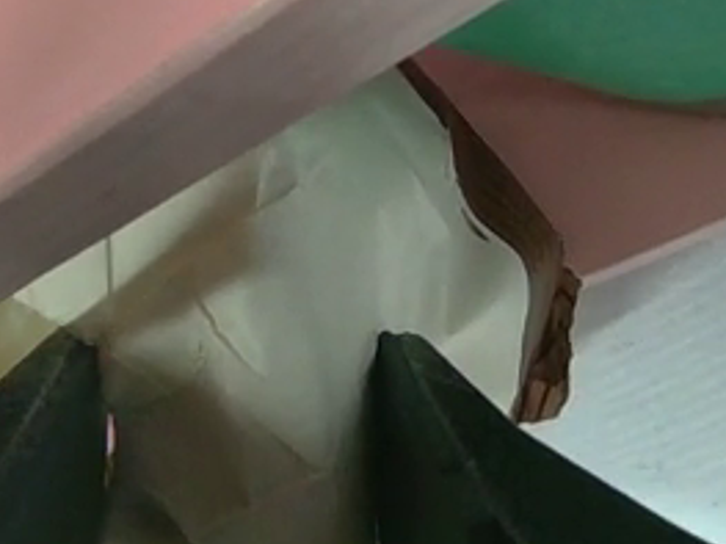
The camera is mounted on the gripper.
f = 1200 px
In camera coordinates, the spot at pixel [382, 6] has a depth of 6.2 cm.
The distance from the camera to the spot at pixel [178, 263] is 13.1 cm.
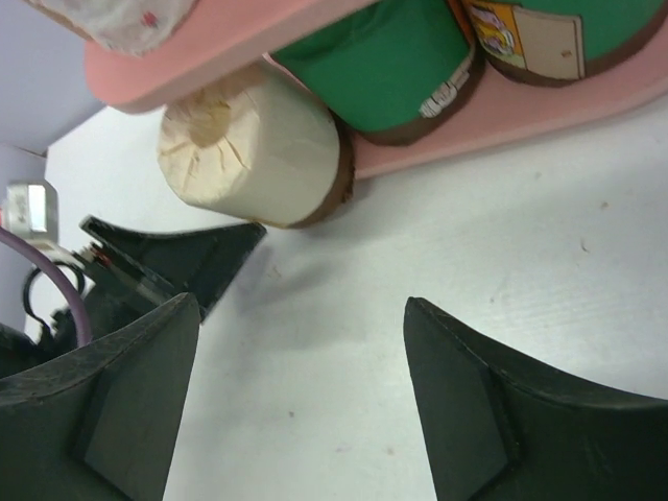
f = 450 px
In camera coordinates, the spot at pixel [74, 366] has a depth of 8.3 cm.
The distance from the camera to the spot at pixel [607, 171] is 29.6 cm.
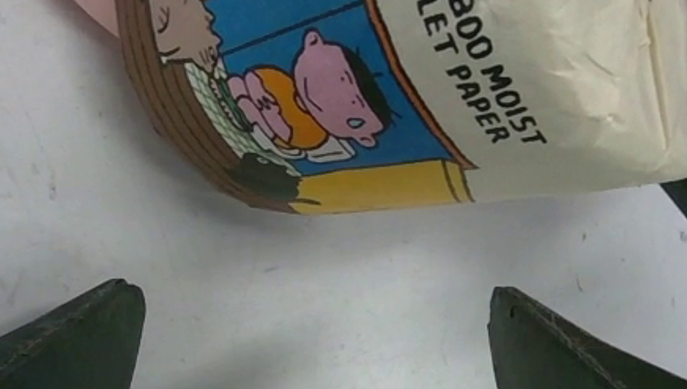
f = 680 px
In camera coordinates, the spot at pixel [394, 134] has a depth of 12.7 cm.
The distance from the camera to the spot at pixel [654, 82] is 11.7 cm.
